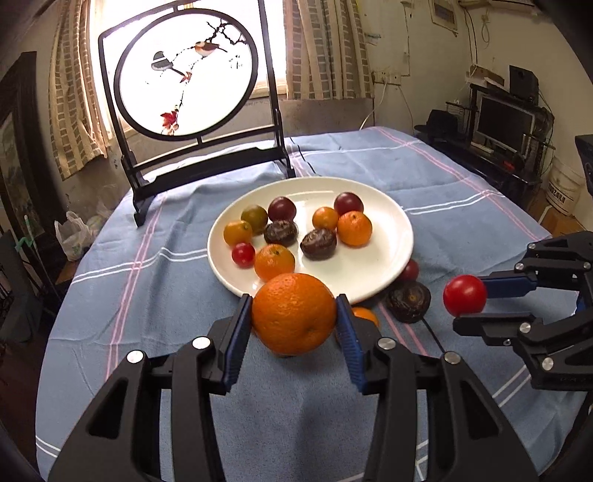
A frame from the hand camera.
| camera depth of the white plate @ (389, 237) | 27.3cm |
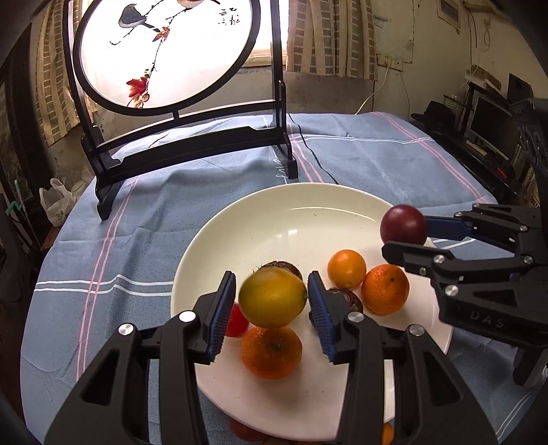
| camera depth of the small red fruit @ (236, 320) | 14.8cm |
